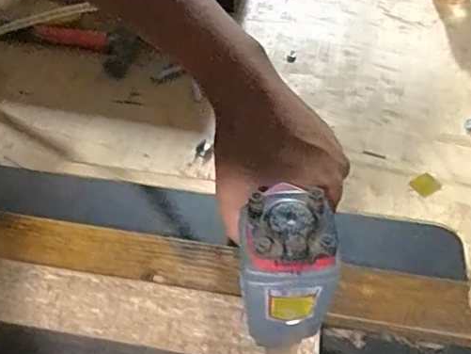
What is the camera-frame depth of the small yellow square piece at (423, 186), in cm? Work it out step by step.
Opposite edges: (414, 191), (435, 177)
True span parallel to the image plane ~ 2.4 cm
Span in the image = sqrt((435 - 414)**2 + (191 - 177)**2) = 25 px
Focal length ~ 540 px
Depth = focal length * true span / span in the image = 540 * 2.4 / 25 = 51.8 cm
